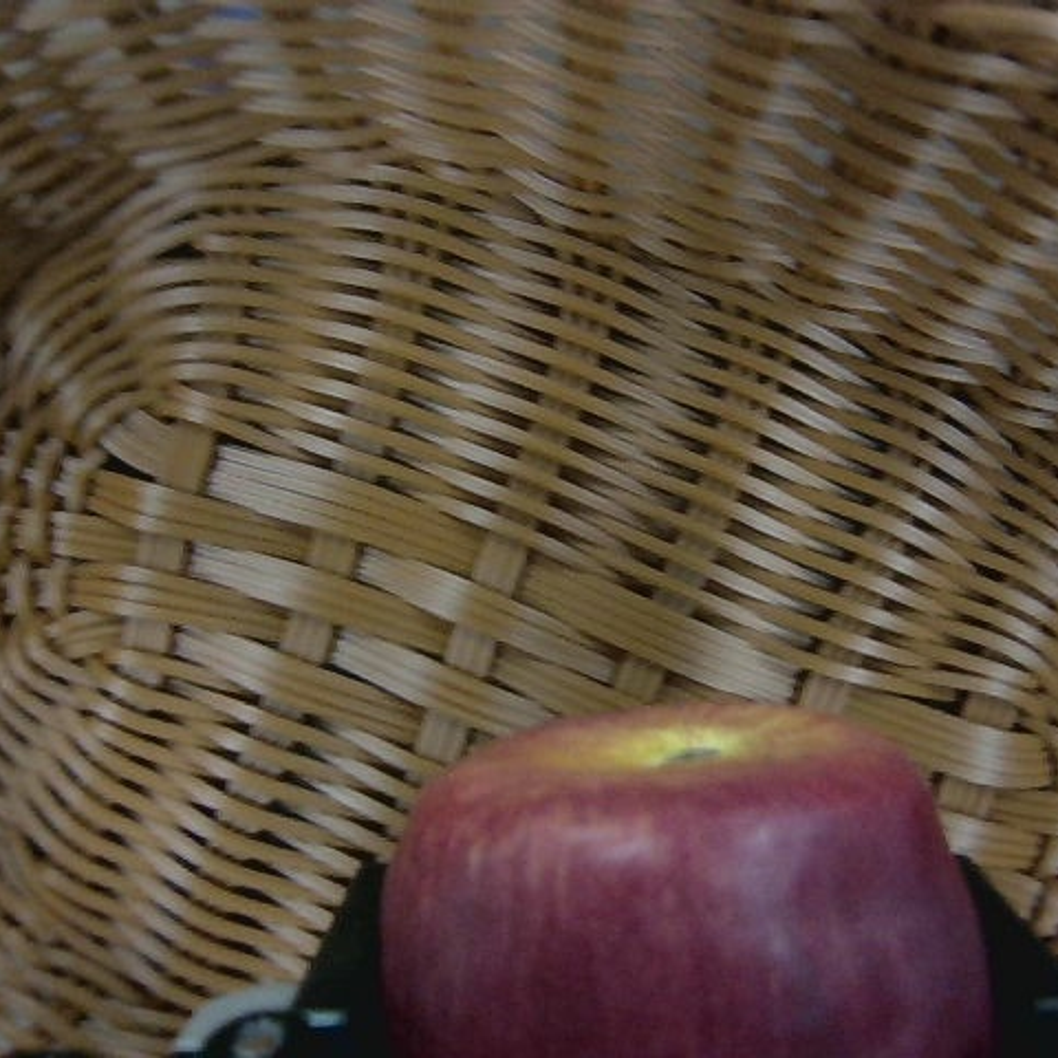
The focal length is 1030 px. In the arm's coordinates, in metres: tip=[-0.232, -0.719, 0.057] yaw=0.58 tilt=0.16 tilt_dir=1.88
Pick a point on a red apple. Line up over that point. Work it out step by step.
Red apple: at (664, 880)
Where the gripper would land: (659, 898)
Gap right in the picture ≈ -0.004 m
Gap up in the picture ≈ 0.017 m
Picture right, in the arm's axes = (cos(yaw), sin(yaw)) = (cos(0.58), sin(0.58)) = (0.836, 0.548)
Picture up, in the arm's axes = (-sin(yaw), cos(yaw)) = (-0.548, 0.836)
Move = gap right × picture right + gap up × picture up = -0.004 × (0.836, 0.548) + 0.017 × (-0.548, 0.836) = (-0.013, 0.012) m
New position = tip + move = (-0.232, -0.719) + (-0.013, 0.012) = (-0.245, -0.707) m
Distance to move = √((-0.013)² + 0.012²) = 0.018 m
Lined up before the move (within 0.02 m)? 0.018 < 0.02, so yes
